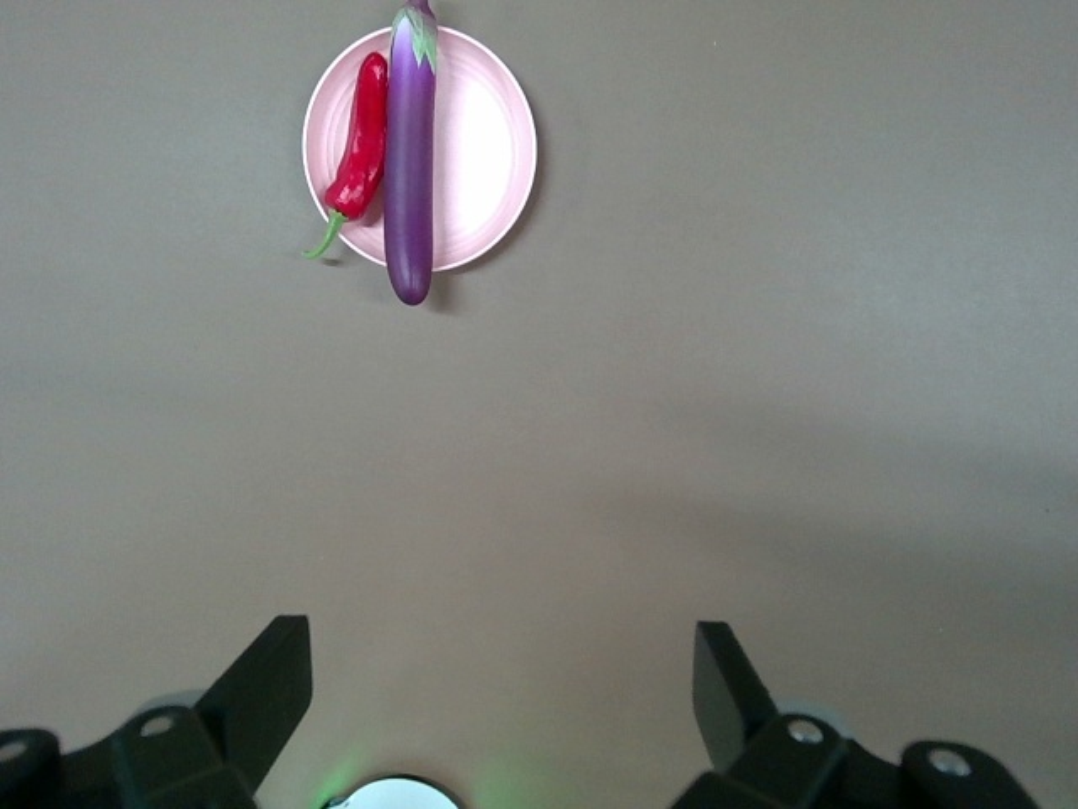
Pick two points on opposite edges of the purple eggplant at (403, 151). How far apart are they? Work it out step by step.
Real size ≈ 3.6 cm
Edges: (387, 151), (432, 152)
Size in the image = √((432 − 387)² + (152 − 151)²) = 45 px
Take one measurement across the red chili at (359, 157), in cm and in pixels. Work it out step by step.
Real size ≈ 14.1 cm
Edges: (336, 236), (387, 68)
Size in the image = √((387 − 336)² + (236 − 68)²) = 176 px
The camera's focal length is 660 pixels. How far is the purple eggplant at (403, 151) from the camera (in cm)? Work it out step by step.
Distance = focal length × real size / size in the image = 660 × 3.6 / 45 = 52.8 cm
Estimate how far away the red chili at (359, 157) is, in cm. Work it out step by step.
Distance = focal length × real size / size in the image = 660 × 14.1 / 176 = 52.9 cm
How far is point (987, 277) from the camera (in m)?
0.562
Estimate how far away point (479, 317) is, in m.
0.591
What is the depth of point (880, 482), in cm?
59.9
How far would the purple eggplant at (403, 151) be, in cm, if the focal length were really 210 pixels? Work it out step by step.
Distance = focal length × real size / size in the image = 210 × 3.6 / 45 = 16.8 cm
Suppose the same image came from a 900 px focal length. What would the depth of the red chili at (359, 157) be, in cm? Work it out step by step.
Distance = focal length × real size / size in the image = 900 × 14.1 / 176 = 72.1 cm
